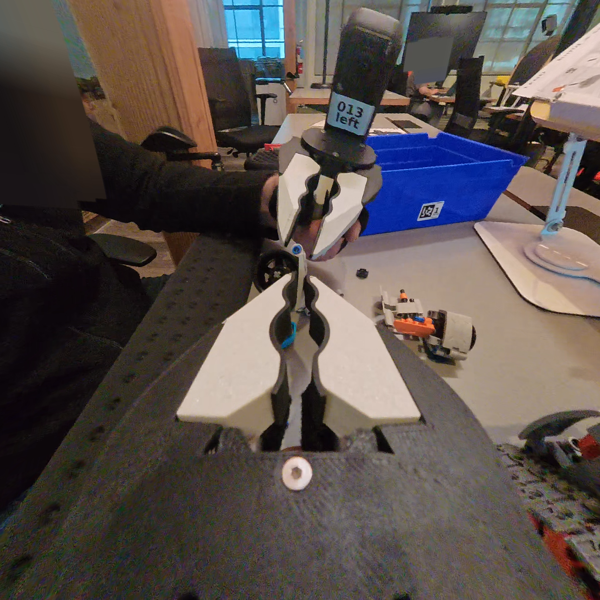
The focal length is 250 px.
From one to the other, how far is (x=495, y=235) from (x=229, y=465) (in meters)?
0.512

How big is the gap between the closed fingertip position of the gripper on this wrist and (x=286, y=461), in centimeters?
11.2

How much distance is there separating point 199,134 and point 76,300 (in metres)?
0.550

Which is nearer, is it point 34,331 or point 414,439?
point 414,439

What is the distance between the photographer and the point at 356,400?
0.221ft

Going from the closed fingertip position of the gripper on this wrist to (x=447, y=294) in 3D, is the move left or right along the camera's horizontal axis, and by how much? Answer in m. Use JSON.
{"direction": "right", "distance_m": 0.184}

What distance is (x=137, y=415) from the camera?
63 mm

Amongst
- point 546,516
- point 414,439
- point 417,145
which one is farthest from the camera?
point 417,145

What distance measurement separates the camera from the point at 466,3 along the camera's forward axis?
16.162 ft

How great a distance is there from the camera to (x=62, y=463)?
0.537ft

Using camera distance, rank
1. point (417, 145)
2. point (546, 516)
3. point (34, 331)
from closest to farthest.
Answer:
point (546, 516)
point (34, 331)
point (417, 145)

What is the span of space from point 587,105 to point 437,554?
1.468ft

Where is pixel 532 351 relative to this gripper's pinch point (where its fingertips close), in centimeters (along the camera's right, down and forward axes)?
(23.2, 6.6, 9.9)

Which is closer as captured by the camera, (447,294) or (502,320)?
(502,320)

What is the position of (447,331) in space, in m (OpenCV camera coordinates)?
(0.133, 0.029, 0.228)

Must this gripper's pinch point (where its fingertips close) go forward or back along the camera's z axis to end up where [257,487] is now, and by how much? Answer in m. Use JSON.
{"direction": "back", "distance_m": 0.105}

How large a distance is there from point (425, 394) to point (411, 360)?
1.2 cm

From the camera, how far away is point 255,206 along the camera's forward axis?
354 millimetres

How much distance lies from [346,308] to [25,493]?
15.42 inches

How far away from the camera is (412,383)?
7.2 cm

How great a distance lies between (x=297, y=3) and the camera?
449.0 centimetres

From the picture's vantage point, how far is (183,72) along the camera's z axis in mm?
550

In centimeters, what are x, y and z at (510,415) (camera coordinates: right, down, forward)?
(17.2, 9.4, 20.6)

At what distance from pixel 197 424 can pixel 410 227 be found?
17.96 inches

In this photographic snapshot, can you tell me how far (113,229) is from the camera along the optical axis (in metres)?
1.929

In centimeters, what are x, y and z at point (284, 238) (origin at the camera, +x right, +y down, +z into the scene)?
(-1.1, -4.1, 16.8)

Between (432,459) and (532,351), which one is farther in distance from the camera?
(532,351)
